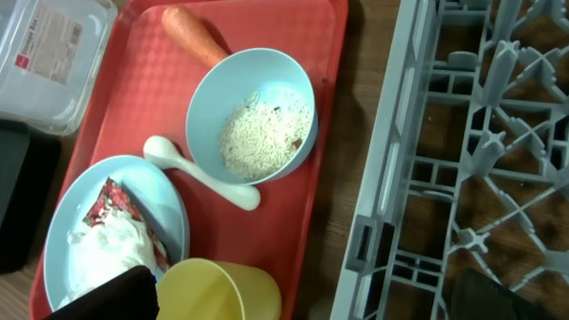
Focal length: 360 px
Operator: How much greater is the camera distance to pixel x=64, y=227 than to pixel x=422, y=286 (meters)? Roughly is fine.
Robot: 0.16m
Operator: What is the distance between the camera and pixel x=122, y=117 (meters)? Roughly is fine.
Robot: 0.42m
Operator: How far from the camera would you say pixel x=327, y=40 is (meters)? Roughly is fine.
Robot: 0.33m
